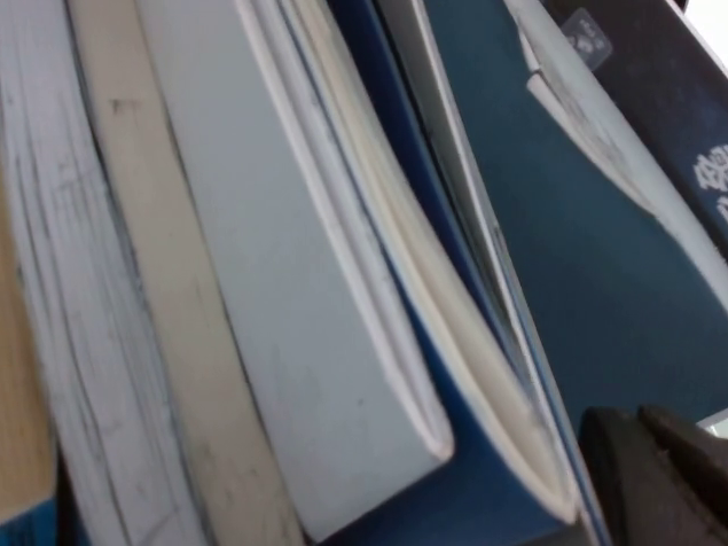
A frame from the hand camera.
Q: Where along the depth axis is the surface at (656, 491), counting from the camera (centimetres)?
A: 8.6 centimetres
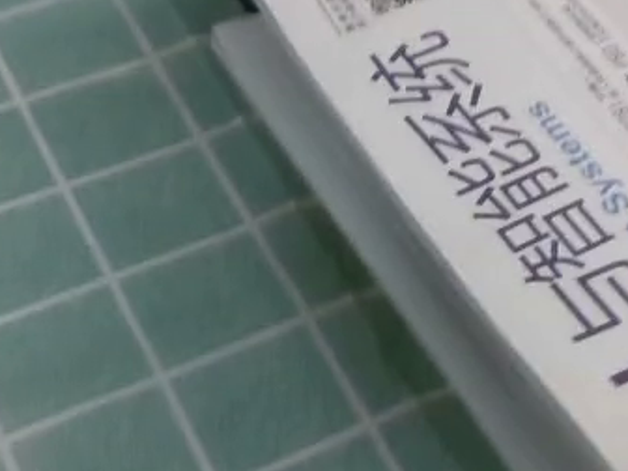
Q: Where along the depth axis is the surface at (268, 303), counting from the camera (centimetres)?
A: 36.5 centimetres
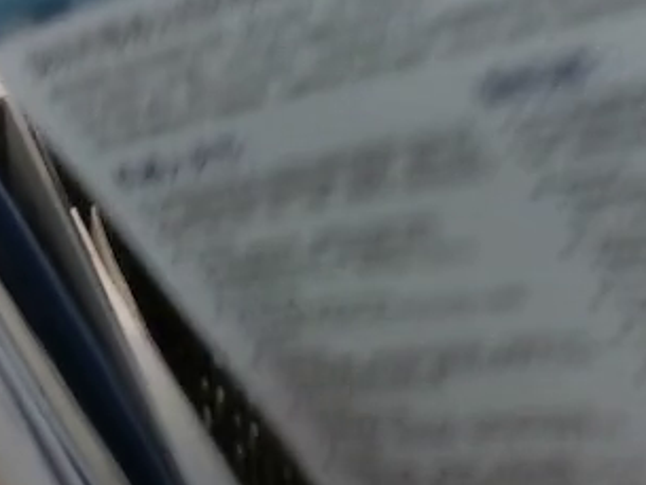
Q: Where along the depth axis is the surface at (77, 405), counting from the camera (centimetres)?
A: 28.2 centimetres
